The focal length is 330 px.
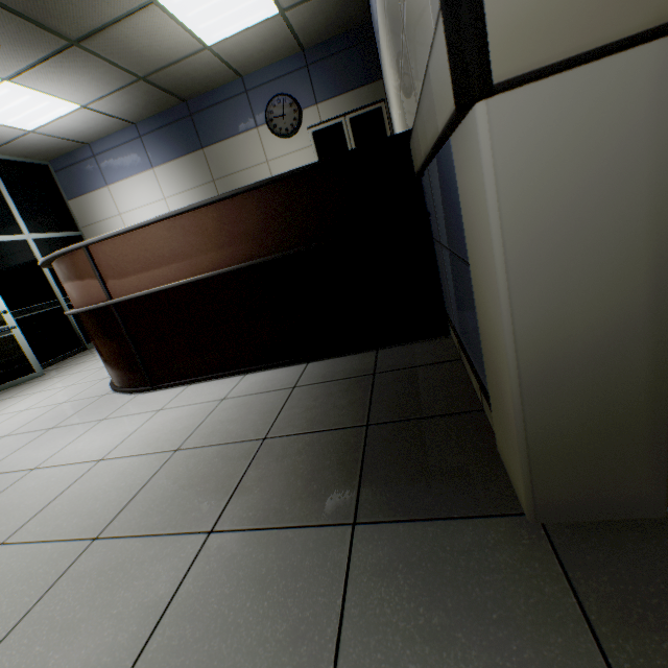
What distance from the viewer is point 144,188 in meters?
5.88

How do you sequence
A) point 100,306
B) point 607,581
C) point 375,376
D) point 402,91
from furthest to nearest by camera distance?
point 100,306 → point 402,91 → point 375,376 → point 607,581

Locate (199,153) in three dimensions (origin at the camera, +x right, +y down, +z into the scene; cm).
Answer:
(-222, -298, 552)

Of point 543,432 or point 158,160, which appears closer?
point 543,432

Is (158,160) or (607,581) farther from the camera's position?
(158,160)

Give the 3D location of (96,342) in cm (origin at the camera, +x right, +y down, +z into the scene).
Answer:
(-201, 8, 283)

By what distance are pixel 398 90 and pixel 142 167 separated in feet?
16.6

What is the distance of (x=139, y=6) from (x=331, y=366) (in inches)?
158

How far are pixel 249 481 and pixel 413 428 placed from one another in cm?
69

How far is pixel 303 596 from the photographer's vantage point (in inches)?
33.0

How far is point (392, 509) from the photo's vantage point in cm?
101

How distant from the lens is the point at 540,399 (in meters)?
0.74

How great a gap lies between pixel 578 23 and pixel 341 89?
536 centimetres

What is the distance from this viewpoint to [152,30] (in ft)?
11.7

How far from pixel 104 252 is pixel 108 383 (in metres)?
1.59

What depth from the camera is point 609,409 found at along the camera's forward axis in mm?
722

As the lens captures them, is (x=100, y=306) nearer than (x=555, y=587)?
No

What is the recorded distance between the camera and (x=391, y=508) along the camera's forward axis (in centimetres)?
101

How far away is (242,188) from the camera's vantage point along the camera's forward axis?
6.52 ft

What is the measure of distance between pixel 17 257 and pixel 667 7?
7259 millimetres

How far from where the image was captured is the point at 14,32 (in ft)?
10.2

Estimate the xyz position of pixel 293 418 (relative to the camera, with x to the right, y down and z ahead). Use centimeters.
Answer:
(-20, 43, 170)

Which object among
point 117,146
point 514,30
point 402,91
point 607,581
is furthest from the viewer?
point 117,146
